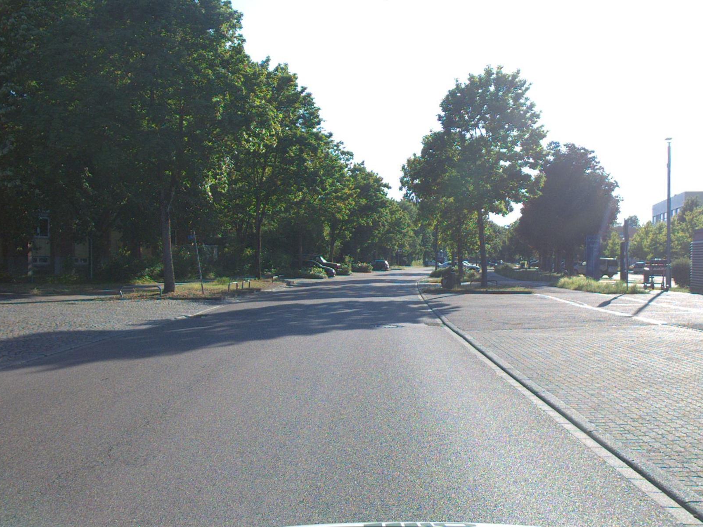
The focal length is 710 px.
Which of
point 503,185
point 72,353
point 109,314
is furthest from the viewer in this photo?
point 503,185

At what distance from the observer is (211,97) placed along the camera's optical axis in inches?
1124

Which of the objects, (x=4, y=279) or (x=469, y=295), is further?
(x=4, y=279)

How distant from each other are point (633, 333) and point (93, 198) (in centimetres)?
3164

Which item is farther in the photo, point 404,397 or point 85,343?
point 85,343

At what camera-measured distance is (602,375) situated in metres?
9.59

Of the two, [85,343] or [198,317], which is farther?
[198,317]

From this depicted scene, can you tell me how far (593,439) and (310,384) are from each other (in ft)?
12.1

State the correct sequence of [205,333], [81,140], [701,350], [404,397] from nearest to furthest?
[404,397] < [701,350] < [205,333] < [81,140]

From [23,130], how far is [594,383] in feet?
76.0

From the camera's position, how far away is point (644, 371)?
972 centimetres

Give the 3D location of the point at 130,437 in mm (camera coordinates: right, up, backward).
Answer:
(-1908, -1439, -6244)

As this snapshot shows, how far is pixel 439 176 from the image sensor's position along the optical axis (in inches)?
1339

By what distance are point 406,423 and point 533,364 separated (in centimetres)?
466

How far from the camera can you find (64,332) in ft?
50.1

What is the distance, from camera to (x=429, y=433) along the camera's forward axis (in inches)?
252

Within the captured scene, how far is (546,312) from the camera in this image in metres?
20.7

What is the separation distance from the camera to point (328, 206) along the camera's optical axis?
5980 centimetres

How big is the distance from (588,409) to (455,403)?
1.40m

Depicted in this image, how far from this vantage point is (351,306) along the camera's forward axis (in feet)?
81.3

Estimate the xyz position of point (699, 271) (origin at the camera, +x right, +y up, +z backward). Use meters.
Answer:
(17.36, -0.39, -34.64)

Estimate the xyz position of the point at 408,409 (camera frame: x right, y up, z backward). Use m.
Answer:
(0.60, -1.46, -7.43)

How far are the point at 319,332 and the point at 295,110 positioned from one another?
29.0m
